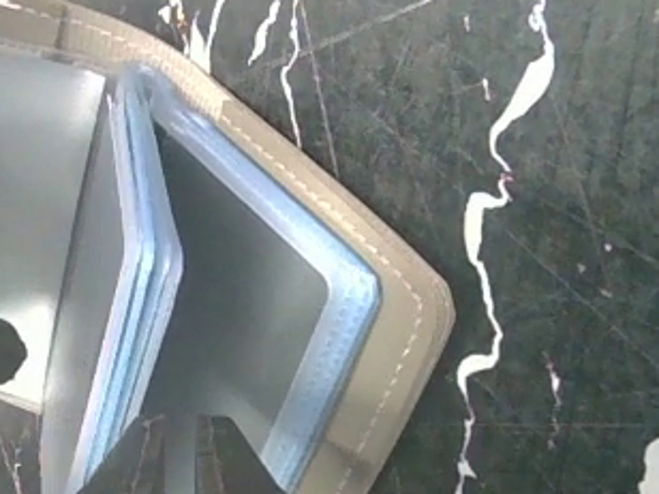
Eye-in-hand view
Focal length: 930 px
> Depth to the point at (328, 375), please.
14.8 cm
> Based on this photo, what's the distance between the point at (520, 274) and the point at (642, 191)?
2.1 cm
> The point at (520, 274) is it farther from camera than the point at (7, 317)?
no
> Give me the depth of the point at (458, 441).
14.6 cm
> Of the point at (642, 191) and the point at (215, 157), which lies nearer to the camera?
the point at (642, 191)
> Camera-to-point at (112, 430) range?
14.4 cm
